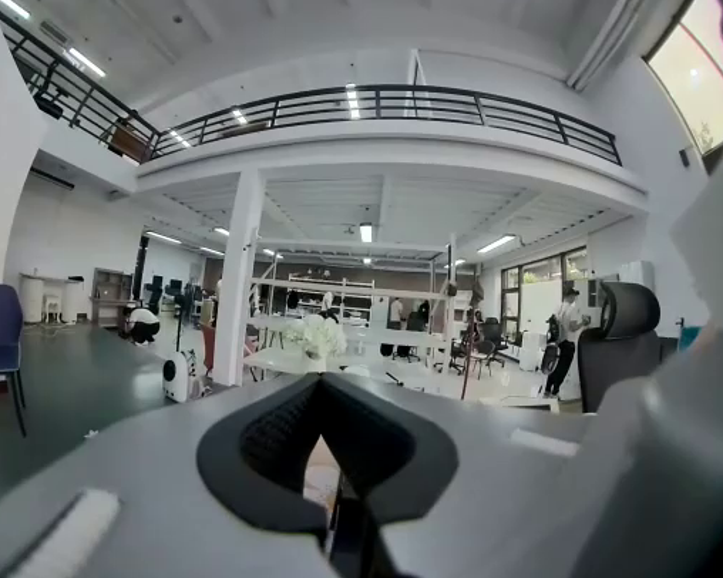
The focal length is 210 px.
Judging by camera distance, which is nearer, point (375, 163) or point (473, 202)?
point (375, 163)

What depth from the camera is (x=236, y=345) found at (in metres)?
1.979

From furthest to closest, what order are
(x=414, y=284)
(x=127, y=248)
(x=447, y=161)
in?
(x=414, y=284)
(x=127, y=248)
(x=447, y=161)

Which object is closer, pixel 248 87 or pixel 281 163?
pixel 281 163

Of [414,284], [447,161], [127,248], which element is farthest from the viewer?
[414,284]

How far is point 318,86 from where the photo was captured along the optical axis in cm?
414.3

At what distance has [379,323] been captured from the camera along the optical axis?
716.7cm

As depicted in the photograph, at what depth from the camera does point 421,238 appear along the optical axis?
16.646 feet

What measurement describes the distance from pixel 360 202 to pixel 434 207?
1267 millimetres

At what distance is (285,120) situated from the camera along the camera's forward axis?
2.416 meters

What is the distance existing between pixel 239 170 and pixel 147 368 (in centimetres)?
254.1

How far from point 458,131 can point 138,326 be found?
5851mm

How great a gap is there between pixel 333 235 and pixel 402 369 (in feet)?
12.354

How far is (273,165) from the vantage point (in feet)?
6.476

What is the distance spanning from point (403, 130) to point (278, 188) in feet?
7.080

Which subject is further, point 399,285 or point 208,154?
point 399,285

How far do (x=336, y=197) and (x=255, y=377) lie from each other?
122.67 inches

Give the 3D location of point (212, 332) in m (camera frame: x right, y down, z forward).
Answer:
(-1.720, 0.550, 2.135)

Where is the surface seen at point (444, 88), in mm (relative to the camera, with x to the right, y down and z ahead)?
(1193, -2502, 2073)

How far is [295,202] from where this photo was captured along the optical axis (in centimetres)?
356.6

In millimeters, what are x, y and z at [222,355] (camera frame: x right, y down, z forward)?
(-1409, 724, 1904)

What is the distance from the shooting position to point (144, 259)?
5331 mm

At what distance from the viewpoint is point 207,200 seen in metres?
3.279
